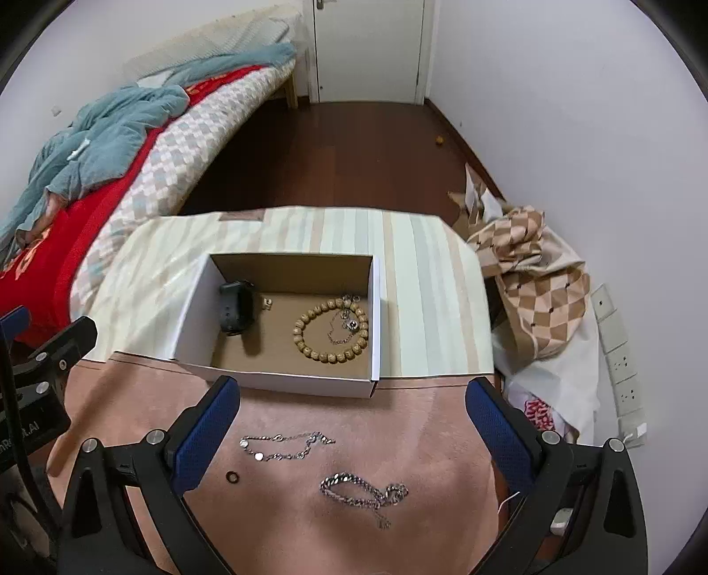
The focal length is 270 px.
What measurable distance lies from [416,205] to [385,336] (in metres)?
0.930

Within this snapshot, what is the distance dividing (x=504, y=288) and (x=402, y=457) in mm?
521

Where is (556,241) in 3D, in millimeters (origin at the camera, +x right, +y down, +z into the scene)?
(587, -169, 607)

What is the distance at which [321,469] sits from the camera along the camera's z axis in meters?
0.217

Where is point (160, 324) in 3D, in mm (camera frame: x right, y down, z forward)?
(-236, 29, 276)

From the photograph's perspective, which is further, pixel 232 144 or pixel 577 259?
pixel 232 144

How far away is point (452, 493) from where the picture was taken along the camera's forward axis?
20.0 centimetres

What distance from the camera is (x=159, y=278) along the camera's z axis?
321 millimetres

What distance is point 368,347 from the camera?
279 mm

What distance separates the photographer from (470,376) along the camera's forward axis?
262mm

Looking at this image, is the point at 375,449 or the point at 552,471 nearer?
the point at 552,471

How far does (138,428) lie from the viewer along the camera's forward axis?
0.220 m

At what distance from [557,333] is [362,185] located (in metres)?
0.967

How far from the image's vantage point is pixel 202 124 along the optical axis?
23.87 inches

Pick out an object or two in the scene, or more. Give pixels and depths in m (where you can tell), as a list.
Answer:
- black watch (237,305): 0.248 m
- thicker silver chain (365,489)
- power strip (620,350)
- wooden bead bracelet (330,330)
- thin silver chain (286,445)
- open cardboard box (283,381): 0.208 m

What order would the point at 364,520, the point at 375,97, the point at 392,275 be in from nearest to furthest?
the point at 364,520
the point at 392,275
the point at 375,97

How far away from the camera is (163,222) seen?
390 millimetres

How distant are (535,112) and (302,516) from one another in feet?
3.998
